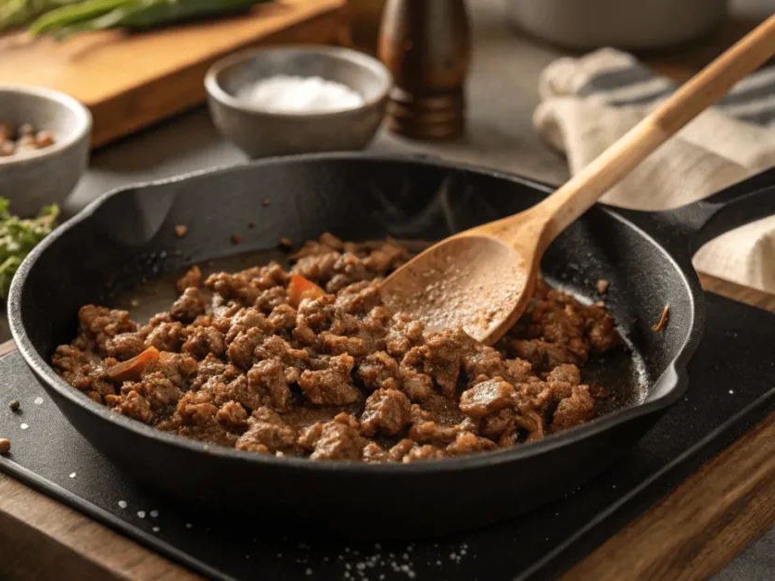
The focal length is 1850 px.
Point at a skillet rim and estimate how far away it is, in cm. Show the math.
Location: (482, 460)
Opposite edges: (7, 313), (691, 356)
Apparent size = √((691 - 7)² + (356 - 313)²) = 685 px
Real size ≈ 23.6 cm
Distance from the camera = focal length × real size / apparent size = 1850 × 23.6 / 685 = 63.7 cm
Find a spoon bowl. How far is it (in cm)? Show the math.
Location: (464, 285)
Opposite edges: (381, 291), (535, 282)
Apparent size = √((535 - 381)² + (291 - 282)²) = 154 px
Real size ≈ 6.5 cm
Distance from the camera = focal length × real size / apparent size = 1850 × 6.5 / 154 = 78.1 cm
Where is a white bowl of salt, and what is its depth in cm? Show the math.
Location: (298, 98)
Opposite edges: (209, 100), (385, 98)
Apparent size = √((385 - 209)² + (100 - 98)²) = 176 px
Real size ≈ 9.3 cm
Distance from the camera = focal length × real size / apparent size = 1850 × 9.3 / 176 = 97.8 cm
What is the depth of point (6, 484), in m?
0.681
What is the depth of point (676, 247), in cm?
74.8
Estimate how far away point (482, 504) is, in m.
0.636
